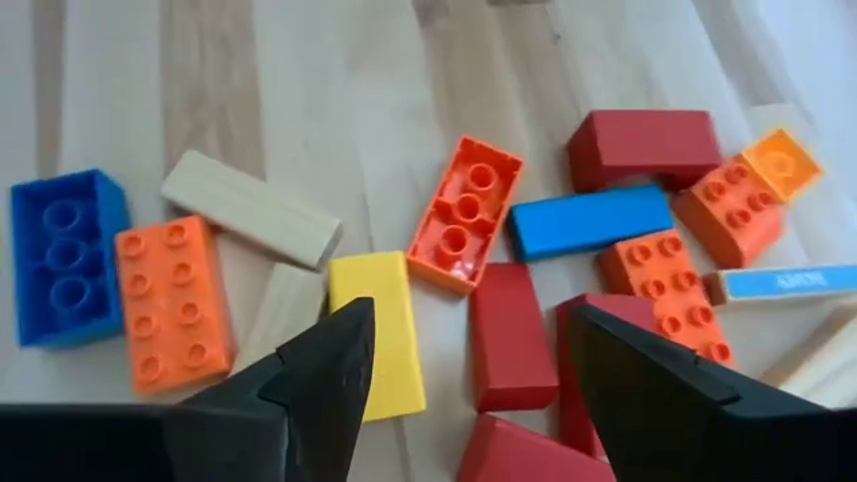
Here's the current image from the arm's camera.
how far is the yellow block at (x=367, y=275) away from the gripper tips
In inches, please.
2.6 inches

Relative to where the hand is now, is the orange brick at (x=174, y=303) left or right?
left

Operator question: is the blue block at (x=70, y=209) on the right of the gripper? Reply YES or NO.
NO

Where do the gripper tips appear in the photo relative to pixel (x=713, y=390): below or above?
above

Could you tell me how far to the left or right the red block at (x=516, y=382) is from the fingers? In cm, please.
right by 2.0 centimetres

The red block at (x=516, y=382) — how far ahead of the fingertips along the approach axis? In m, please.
0.040 metres

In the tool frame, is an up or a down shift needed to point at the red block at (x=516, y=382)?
down

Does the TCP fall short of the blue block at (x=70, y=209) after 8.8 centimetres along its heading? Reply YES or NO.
NO

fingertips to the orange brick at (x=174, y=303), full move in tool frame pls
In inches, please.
left by 4.3 inches, down by 0.9 inches, forward by 1.9 inches

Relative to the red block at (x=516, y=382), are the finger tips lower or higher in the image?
higher

